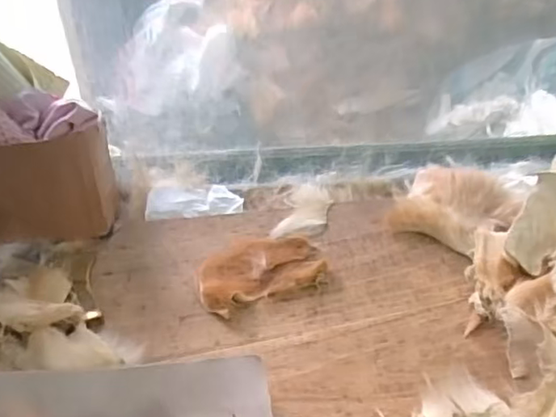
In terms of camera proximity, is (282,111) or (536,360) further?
(282,111)

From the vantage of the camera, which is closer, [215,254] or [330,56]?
[215,254]

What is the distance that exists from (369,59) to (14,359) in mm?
1677

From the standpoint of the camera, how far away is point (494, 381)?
1.598ft

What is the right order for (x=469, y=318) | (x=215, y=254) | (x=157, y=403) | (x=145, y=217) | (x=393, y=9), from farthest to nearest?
(x=393, y=9) > (x=145, y=217) > (x=215, y=254) > (x=469, y=318) > (x=157, y=403)

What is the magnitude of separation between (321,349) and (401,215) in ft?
0.61

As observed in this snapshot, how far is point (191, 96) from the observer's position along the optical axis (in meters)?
1.87

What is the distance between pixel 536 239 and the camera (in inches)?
23.24

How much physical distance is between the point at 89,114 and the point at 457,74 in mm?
1796

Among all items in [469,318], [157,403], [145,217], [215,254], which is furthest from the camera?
[145,217]

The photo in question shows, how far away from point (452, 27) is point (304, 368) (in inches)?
74.28

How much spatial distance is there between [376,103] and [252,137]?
44.0 centimetres

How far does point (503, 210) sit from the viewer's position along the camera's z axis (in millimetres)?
633

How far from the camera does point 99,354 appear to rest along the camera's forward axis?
0.49 metres

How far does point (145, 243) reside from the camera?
0.62 m

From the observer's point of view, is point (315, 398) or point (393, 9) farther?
point (393, 9)

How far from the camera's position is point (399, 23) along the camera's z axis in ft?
6.41

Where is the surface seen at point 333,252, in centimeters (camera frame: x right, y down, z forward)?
(5.7, 4.5, 60.8)

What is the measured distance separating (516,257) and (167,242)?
1.149 ft

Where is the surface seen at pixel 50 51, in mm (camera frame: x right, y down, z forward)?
(-595, -411, 1544)

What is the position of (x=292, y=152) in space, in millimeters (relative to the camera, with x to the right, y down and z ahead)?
(17, -66, 696)

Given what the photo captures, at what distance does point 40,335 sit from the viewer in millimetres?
480

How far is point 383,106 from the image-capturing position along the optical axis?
201.5 cm
